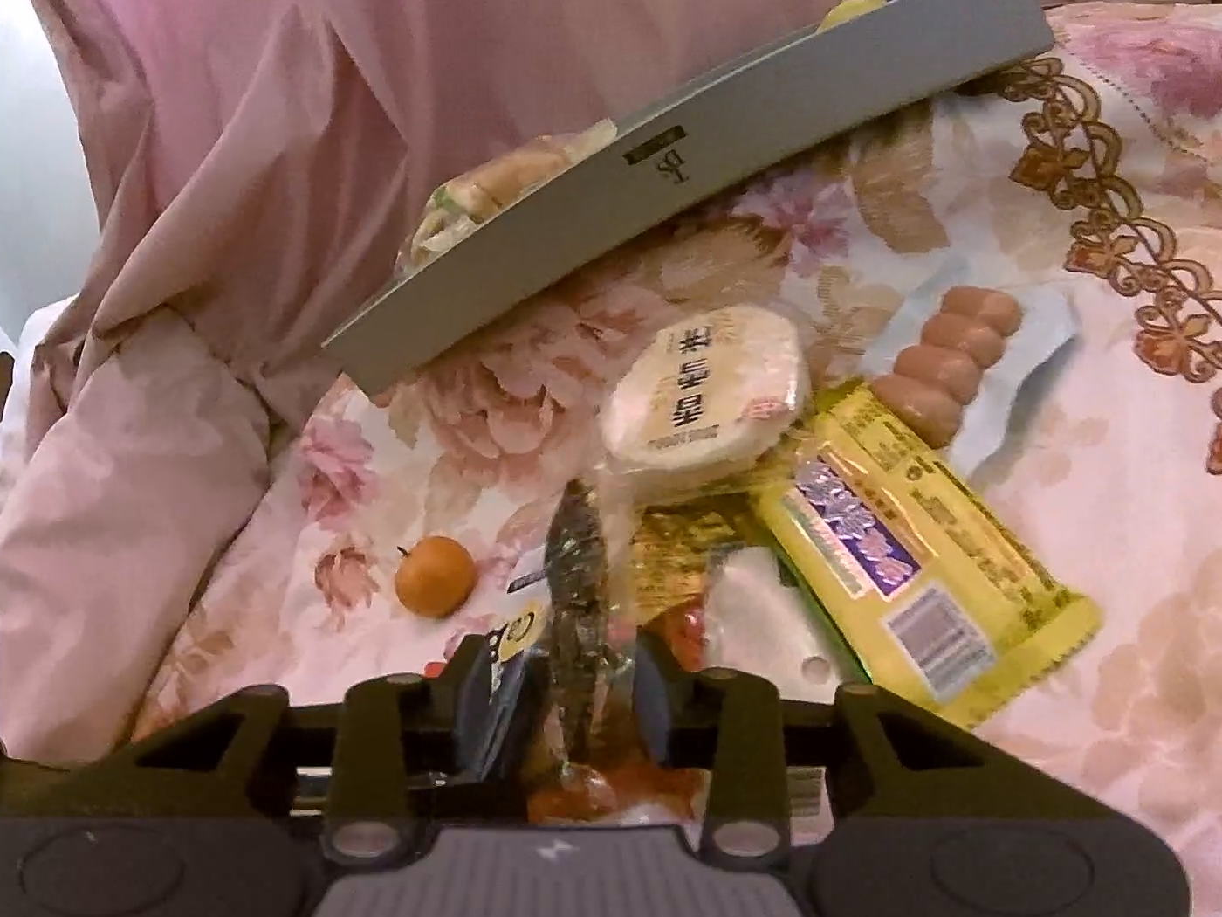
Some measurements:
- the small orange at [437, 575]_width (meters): 0.033
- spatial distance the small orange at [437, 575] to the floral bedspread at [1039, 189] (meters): 0.288
